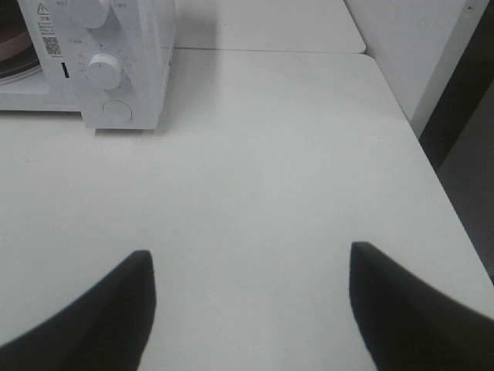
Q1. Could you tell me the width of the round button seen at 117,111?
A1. In reality, the round button seen at 117,111 is 34 mm wide.

